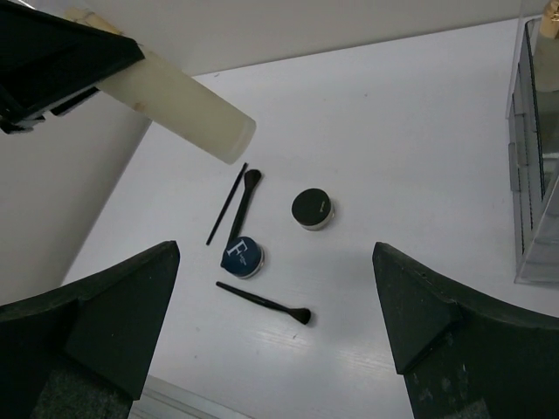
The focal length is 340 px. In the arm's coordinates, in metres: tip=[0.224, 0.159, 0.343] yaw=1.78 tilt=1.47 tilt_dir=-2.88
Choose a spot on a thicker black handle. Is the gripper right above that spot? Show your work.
Thicker black handle: at (258, 300)
Going straight down, the gripper lands at: (404, 365)
Error right in the picture ≈ -0.191 m
Error up in the picture ≈ 0.098 m
Picture right, in the arm's axes = (cos(yaw), sin(yaw)) = (cos(1.78), sin(1.78)) = (-0.208, 0.978)
Picture up, in the arm's axes = (-sin(yaw), cos(yaw)) = (-0.978, -0.208)
Move = error right × picture right + error up × picture up = -0.191 × (-0.208, 0.978) + 0.098 × (-0.978, -0.208) = (-0.056, -0.207) m
New position = tip + move = (0.224, 0.159) + (-0.056, -0.207) = (0.168, -0.048) m
Length of the move = √((-0.056)² + (-0.207)²) = 0.214 m
Lined up (within 0.02 m)? 0.214 ≥ 0.02, so no
